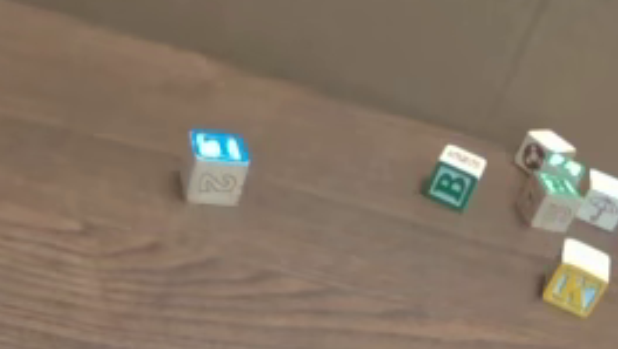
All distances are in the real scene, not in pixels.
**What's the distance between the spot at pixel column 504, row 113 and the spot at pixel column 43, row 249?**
It's about 39.9 centimeters.

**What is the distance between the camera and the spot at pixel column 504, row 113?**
Approximately 62.8 centimeters.

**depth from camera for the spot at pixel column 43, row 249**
About 36.6 centimeters.

